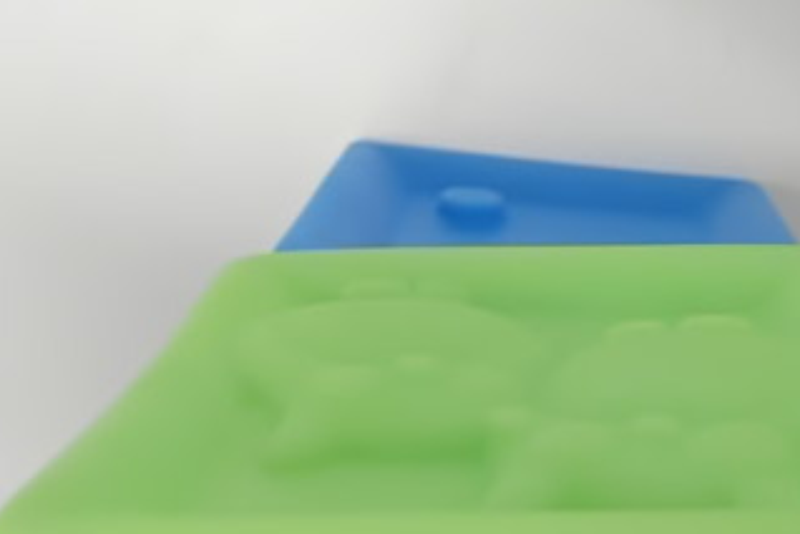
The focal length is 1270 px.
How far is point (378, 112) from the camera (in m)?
0.165
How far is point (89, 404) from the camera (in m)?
0.176
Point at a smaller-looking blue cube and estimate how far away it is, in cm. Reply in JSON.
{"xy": [393, 195], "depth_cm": 15.4}
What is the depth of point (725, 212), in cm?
15.7
